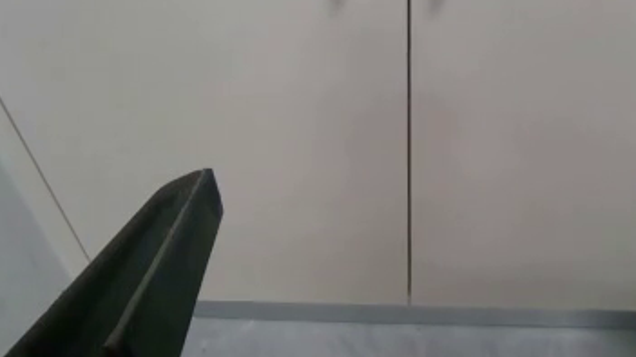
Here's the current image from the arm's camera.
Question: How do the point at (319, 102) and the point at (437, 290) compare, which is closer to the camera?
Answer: Going with the point at (319, 102).

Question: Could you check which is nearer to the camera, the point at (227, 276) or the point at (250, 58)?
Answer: Looks like the point at (250, 58).

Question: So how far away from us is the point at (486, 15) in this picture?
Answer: It's about 0.476 m away.

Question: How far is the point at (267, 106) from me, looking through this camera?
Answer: Roughly 0.567 m from the viewpoint.

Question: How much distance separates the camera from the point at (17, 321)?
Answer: Estimated at 0.684 m.

